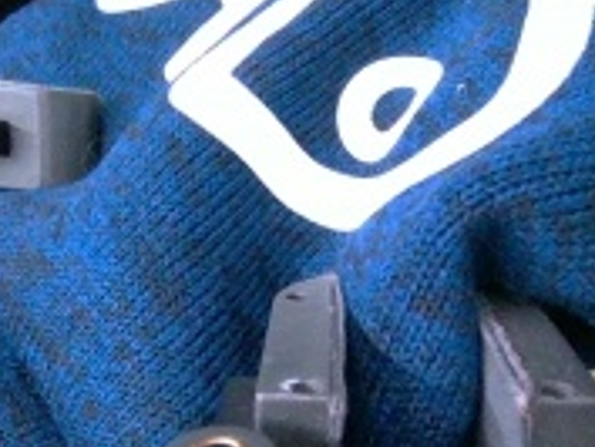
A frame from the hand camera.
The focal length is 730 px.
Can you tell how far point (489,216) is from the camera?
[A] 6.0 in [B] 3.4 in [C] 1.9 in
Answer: B
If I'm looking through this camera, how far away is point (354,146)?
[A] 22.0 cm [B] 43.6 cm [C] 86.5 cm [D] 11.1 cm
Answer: D
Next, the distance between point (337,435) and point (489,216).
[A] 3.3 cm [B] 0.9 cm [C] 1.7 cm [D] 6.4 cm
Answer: A
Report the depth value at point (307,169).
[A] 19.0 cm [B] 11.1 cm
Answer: B
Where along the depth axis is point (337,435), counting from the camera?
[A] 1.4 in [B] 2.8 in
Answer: B
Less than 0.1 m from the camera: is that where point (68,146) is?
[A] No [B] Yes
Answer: A
